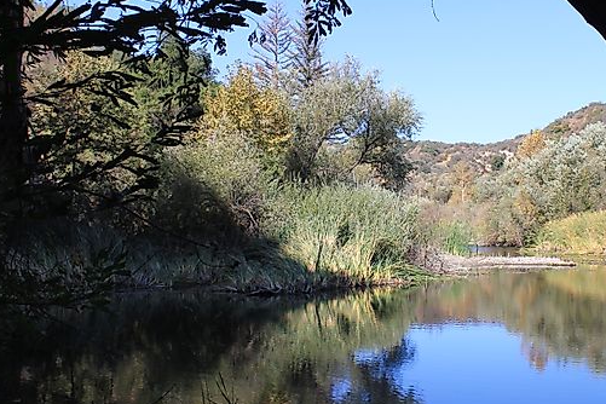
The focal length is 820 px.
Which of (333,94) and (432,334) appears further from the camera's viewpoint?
(333,94)

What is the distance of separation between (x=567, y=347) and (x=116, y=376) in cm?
480

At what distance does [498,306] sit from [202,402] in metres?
7.00

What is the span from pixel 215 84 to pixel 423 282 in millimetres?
12021

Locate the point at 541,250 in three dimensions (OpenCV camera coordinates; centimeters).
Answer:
(735, 152, 2468)

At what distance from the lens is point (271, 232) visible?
14.3 metres

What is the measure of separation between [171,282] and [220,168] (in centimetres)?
211

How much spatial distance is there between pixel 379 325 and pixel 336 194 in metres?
5.45

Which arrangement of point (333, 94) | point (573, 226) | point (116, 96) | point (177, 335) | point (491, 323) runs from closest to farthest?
point (116, 96)
point (177, 335)
point (491, 323)
point (333, 94)
point (573, 226)

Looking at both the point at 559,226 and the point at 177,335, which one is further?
the point at 559,226

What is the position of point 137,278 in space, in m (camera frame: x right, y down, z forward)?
(-2.46, 1.15, 12.56)

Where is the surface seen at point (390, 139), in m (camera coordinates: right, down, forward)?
(2.14, -1.53, 19.95)

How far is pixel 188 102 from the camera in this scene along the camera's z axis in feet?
6.64

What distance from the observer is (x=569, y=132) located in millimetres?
54219

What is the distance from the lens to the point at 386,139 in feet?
65.3

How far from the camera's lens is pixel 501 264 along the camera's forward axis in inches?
750

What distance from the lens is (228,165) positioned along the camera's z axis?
14149 millimetres

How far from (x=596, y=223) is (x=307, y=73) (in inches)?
458

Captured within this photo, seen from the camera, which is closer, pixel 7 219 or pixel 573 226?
pixel 7 219

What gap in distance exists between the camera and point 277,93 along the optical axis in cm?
2023

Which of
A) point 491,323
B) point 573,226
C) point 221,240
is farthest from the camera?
point 573,226

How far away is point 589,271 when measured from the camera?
17.9 meters

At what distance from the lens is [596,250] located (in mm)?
23530
